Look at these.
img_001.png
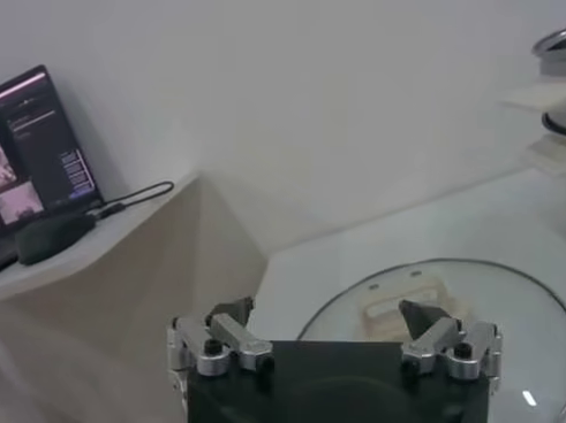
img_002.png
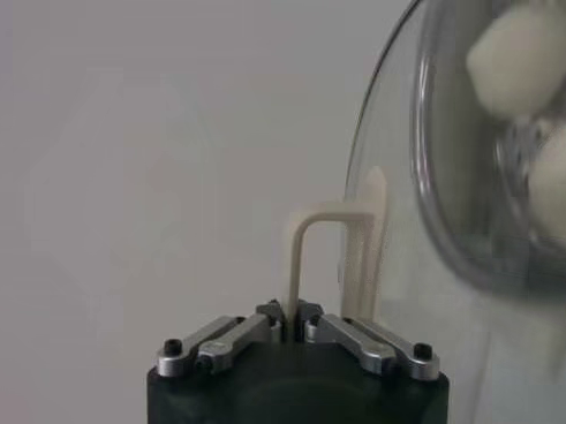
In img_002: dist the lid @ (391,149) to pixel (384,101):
6.0 centimetres
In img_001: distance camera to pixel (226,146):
66.9 centimetres
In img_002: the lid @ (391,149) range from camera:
48.2 centimetres
